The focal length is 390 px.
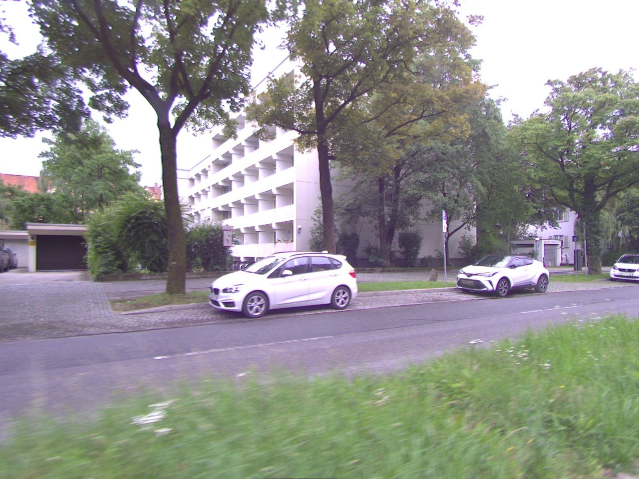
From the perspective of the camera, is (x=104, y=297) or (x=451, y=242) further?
(x=451, y=242)

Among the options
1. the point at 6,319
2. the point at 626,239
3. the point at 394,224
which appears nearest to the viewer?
the point at 6,319

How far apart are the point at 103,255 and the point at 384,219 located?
676 inches

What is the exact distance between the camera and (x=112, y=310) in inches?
392

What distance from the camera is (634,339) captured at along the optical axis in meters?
4.78

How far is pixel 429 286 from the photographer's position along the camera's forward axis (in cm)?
1592

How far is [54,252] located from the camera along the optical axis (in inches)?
949

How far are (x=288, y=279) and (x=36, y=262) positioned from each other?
21253mm

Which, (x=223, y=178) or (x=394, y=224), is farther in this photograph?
(x=223, y=178)

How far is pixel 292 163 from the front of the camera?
3163 cm

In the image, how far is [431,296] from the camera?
13.6 metres

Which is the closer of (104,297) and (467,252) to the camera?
(104,297)

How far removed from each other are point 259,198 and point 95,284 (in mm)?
20230

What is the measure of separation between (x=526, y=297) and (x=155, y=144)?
13.0m

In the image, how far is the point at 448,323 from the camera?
832 cm

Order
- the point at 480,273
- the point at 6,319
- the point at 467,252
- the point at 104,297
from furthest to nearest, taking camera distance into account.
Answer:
the point at 467,252 > the point at 480,273 > the point at 104,297 > the point at 6,319

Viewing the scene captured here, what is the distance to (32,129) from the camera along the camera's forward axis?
14.2 metres

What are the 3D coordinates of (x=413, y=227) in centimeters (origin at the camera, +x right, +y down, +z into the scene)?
(704, -86, 2999)

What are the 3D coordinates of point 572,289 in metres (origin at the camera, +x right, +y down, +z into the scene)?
(10.04, 1.91, 16.07)

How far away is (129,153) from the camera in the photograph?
47.1 metres

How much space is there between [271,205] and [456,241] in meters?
16.3

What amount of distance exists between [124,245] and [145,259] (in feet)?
8.62

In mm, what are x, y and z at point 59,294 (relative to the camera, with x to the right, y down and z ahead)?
(-8095, 1647, 11916)
